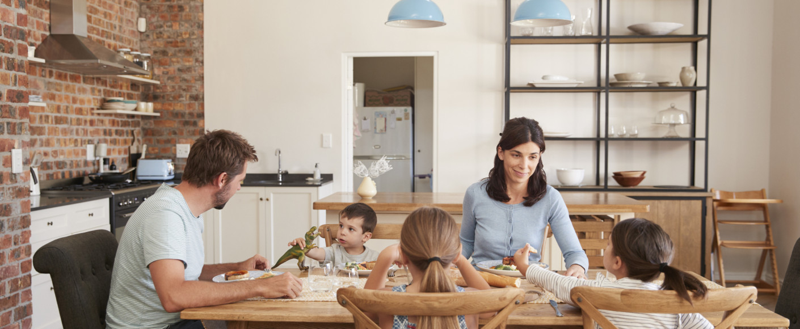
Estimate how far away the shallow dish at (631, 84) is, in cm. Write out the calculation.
Endpoints: (609, 83), (652, 83)
True span ≈ 34.0 cm
Span in the image = 652 − 609 = 43 px
Focal length ≈ 570 px
Depth = focal length × true span ÷ span in the image = 570 × 34.0 ÷ 43 = 450.7 cm
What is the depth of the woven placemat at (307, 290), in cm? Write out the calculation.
Endpoints: (248, 299), (366, 278)
True span ≈ 35.4 cm
Span in the image = √((366 − 248)² + (299 − 278)²) = 120 px
Depth = focal length × true span ÷ span in the image = 570 × 35.4 ÷ 120 = 168.2 cm
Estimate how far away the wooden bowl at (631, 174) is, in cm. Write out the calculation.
Endpoints: (613, 173), (645, 173)
True span ≈ 25.4 cm
Span in the image = 645 − 613 = 32 px
Depth = focal length × true span ÷ span in the image = 570 × 25.4 ÷ 32 = 452.4 cm
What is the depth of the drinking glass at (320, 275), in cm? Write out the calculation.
Endpoints: (320, 261), (320, 291)
True span ≈ 9.1 cm
Span in the image = 291 − 261 = 30 px
Depth = focal length × true span ÷ span in the image = 570 × 9.1 ÷ 30 = 172.9 cm
